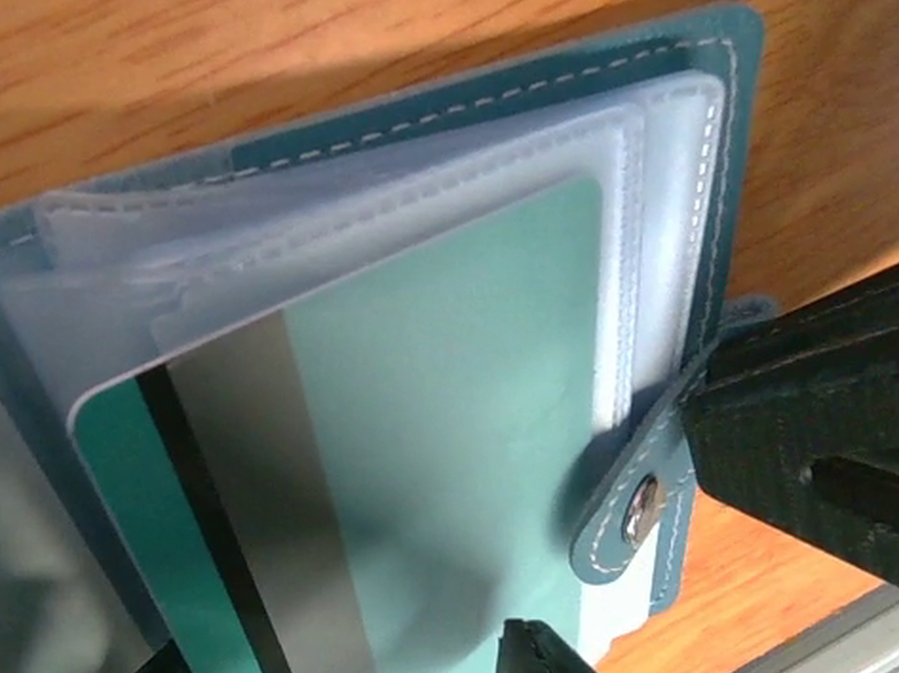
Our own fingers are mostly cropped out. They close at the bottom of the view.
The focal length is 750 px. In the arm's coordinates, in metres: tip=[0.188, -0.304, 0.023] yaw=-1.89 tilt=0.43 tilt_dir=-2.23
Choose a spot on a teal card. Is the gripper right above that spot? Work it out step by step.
Teal card: pixel (426, 438)
Spot straight below the gripper: (367, 659)
Offset right in the picture ≈ 0.005 m
Offset up in the picture ≈ 0.034 m
Picture right, in the arm's axes = (cos(yaw), sin(yaw)) = (cos(-1.89), sin(-1.89)) = (-0.314, -0.949)
Picture up, in the arm's axes = (-sin(yaw), cos(yaw)) = (0.949, -0.314)
Move = offset right × picture right + offset up × picture up = 0.005 × (-0.314, -0.949) + 0.034 × (0.949, -0.314) = (0.031, -0.015) m
New position = tip + move = (0.188, -0.304) + (0.031, -0.015) = (0.219, -0.319) m
Length of the move = √(0.031² + (-0.015)²) = 0.034 m
Lined up (within 0.02 m)? 0.034 ≥ 0.02, so no
